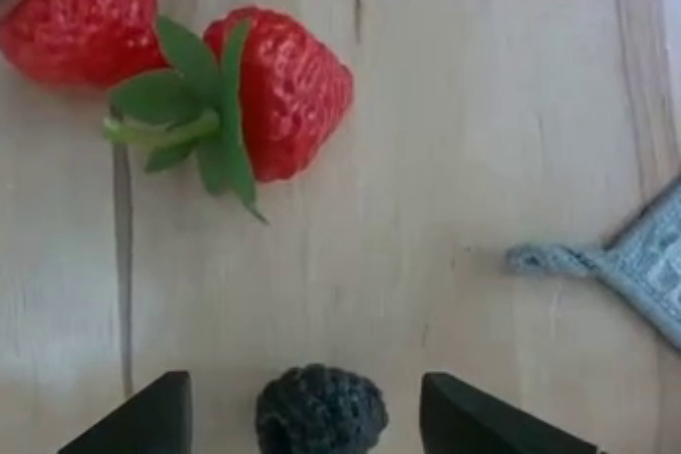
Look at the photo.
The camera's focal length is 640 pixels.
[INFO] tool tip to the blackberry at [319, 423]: 1.2 cm
